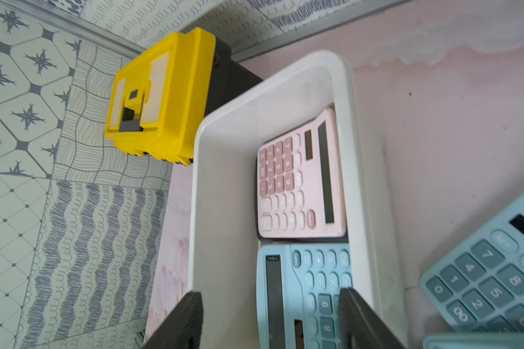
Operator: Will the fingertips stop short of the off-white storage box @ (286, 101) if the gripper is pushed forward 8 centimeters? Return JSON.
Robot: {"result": true}
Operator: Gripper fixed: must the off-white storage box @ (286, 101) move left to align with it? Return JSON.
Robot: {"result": true}
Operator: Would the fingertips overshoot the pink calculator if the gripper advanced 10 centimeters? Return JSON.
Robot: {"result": false}
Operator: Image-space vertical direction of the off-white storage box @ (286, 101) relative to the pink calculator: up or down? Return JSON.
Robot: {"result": "up"}
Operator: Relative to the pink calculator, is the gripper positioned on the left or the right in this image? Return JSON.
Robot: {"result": "left"}
